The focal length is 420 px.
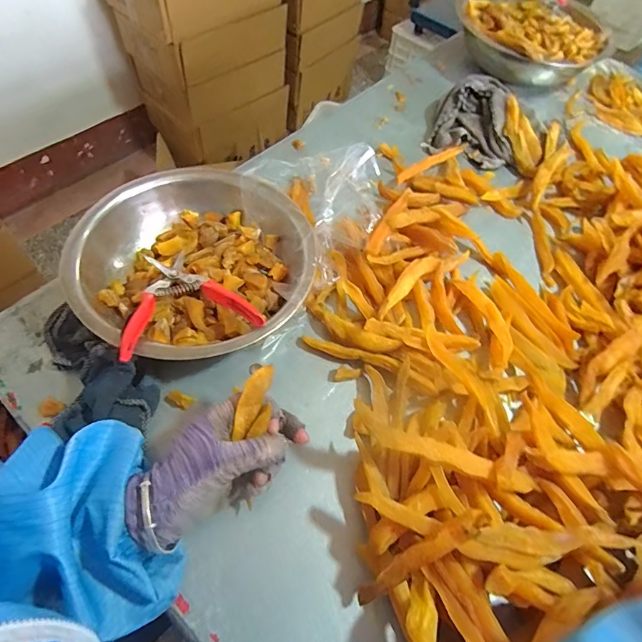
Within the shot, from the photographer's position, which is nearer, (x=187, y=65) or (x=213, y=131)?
(x=187, y=65)

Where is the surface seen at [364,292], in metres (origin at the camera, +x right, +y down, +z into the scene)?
(0.054, -0.035, 0.514)

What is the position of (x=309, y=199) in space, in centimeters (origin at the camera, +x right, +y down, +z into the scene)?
(-1.6, -17.5, 60.7)

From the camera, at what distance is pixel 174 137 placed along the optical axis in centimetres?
157.0

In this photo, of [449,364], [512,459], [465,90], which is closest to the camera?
[512,459]

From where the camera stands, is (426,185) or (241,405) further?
(426,185)

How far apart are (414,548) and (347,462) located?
0.363ft

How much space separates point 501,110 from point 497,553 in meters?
0.662

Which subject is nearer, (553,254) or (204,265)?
(204,265)

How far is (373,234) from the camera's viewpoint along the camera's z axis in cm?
53.2

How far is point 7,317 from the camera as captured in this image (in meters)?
0.468

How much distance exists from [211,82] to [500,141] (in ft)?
3.749

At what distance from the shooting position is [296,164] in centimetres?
63.4

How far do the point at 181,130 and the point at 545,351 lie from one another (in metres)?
1.502

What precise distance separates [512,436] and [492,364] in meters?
0.095

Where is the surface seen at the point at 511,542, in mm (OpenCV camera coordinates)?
(147, 170, 323)

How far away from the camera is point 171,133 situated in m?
1.564

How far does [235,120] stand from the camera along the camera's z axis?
1.595m

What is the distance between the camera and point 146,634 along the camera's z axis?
0.577 meters

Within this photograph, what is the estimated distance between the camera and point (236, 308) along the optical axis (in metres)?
0.431

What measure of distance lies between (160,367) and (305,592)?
250 mm

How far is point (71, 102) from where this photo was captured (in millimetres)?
1534

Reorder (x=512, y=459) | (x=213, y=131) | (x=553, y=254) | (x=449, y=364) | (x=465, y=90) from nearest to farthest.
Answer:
(x=512, y=459) → (x=449, y=364) → (x=553, y=254) → (x=465, y=90) → (x=213, y=131)
